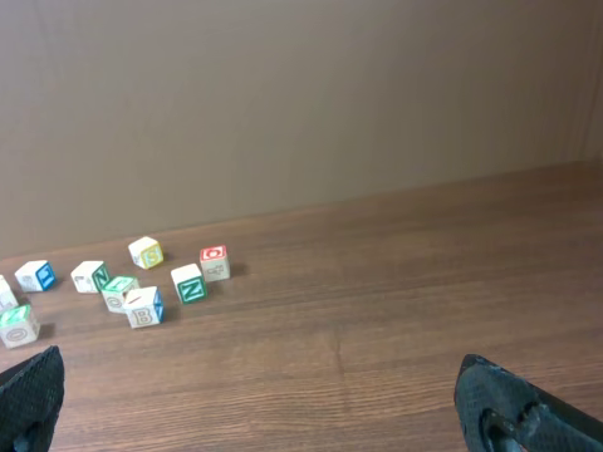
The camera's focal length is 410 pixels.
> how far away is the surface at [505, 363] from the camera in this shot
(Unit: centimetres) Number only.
32.8
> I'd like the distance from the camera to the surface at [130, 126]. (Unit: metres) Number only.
0.548
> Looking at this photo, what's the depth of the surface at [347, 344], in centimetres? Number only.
36.2
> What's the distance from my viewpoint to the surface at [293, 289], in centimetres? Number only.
44.4
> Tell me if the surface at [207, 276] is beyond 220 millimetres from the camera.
yes
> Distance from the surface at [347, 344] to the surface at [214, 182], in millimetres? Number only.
339
